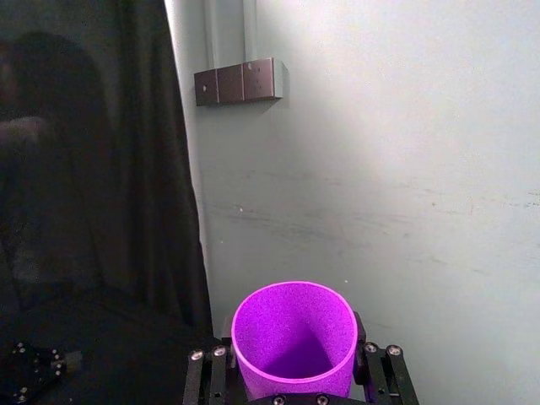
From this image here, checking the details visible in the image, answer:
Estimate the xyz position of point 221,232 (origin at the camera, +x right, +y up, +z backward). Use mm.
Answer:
(-142, -87, -985)

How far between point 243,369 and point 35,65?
0.866 meters

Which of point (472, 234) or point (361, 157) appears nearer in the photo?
point (472, 234)

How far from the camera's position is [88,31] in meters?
0.778

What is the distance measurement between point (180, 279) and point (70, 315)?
0.332 metres

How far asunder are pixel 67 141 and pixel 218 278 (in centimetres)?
56.6

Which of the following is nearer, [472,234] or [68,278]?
[472,234]

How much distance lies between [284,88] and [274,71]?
4.8 cm

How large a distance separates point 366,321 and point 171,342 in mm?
441

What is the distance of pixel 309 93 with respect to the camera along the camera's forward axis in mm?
723

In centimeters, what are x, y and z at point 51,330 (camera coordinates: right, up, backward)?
(-45.3, -26.4, -68.3)

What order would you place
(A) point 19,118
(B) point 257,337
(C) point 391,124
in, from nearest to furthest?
(B) point 257,337
(C) point 391,124
(A) point 19,118

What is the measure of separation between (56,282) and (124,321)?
0.250 metres

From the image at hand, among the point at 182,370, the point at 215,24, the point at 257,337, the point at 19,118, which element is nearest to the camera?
the point at 257,337

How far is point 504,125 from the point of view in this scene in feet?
1.782

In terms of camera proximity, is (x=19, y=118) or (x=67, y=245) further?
(x=67, y=245)

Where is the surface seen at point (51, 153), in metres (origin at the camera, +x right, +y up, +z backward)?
(-0.510, 0.117, -0.768)

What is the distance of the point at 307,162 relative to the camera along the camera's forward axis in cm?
76.7

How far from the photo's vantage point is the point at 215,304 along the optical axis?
3.567ft

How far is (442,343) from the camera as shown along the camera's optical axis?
27.13 inches

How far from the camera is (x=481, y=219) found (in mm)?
595

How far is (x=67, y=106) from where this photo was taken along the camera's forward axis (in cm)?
77.7

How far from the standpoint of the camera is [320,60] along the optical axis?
0.692 meters
